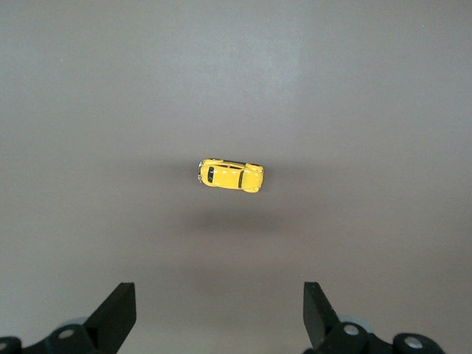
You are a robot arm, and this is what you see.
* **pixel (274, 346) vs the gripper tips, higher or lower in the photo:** lower
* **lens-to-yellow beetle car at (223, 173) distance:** 18 in
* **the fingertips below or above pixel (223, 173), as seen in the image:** below
